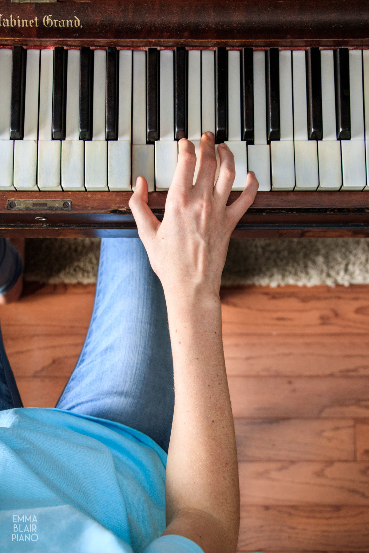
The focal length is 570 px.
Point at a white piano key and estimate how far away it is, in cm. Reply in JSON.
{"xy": [328, 129], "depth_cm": 58.1}
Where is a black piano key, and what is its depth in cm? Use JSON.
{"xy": [152, 94], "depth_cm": 57.8}
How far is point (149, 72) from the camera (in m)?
0.577
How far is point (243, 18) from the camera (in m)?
0.556
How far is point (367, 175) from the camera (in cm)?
57.8
